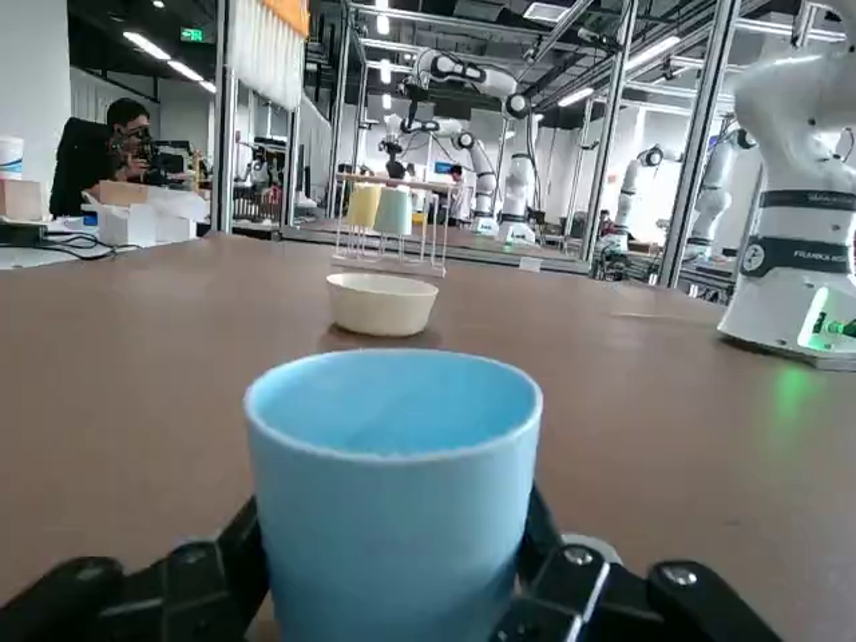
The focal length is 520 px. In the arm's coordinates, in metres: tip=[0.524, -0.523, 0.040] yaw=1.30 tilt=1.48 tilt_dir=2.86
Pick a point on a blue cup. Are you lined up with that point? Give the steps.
Blue cup: pixel (389, 523)
Spot straight below the gripper: (402, 496)
Offset right in the picture ≈ -0.001 m
Offset up in the picture ≈ -0.053 m
Picture right, in the arm's axes = (cos(yaw), sin(yaw)) = (cos(1.30), sin(1.30)) = (0.267, 0.964)
Picture up, in the arm's axes = (-sin(yaw), cos(yaw)) = (-0.964, 0.267)
Move = offset right × picture right + offset up × picture up = -0.001 × (0.267, 0.964) + (-0.053) × (-0.964, 0.267) = (0.051, -0.015) m
New position = tip + move = (0.524, -0.523) + (0.051, -0.015) = (0.575, -0.538) m
Distance to move = √(0.051² + (-0.015)²) = 0.053 m
Lined up (within 0.02 m)? 0.053 ≥ 0.02, so no
